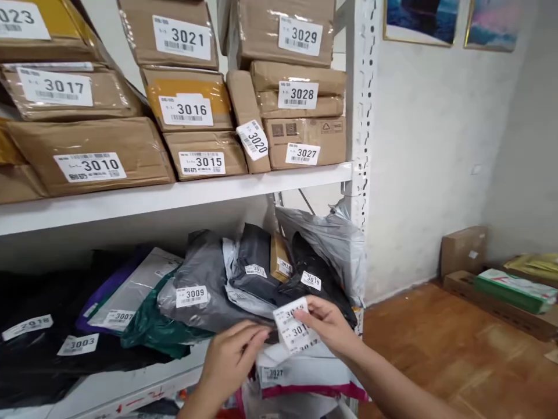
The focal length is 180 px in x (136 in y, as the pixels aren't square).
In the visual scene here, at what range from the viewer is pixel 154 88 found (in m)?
0.208

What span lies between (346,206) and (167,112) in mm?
392

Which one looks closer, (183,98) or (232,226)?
(183,98)

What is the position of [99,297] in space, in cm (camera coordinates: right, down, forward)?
(-45.0, 29.1, 43.6)

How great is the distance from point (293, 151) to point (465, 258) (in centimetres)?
282.4

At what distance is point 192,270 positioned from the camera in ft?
1.347

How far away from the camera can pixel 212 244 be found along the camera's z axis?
1.851 feet

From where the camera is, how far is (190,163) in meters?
0.248

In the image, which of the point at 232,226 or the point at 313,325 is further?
the point at 232,226

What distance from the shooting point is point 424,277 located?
2.032 m

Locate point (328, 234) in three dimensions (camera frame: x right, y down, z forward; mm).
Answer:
(139, 92, 519)

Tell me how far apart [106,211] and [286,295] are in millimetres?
417

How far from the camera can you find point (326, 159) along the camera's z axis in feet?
1.061

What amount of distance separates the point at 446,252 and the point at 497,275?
361 millimetres

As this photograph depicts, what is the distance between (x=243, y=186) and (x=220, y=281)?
12.31 inches

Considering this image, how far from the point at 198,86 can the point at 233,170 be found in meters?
0.142

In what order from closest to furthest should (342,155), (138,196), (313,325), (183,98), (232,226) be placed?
(183,98) → (138,196) → (313,325) → (342,155) → (232,226)

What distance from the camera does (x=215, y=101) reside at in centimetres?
23.7

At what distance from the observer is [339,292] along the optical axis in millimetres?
565

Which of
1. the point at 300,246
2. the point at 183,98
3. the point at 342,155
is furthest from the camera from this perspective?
the point at 300,246

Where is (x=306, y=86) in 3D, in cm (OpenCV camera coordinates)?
(3.8, -22.8, 25.5)

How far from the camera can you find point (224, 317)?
37.0 centimetres

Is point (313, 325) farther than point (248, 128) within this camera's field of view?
Yes
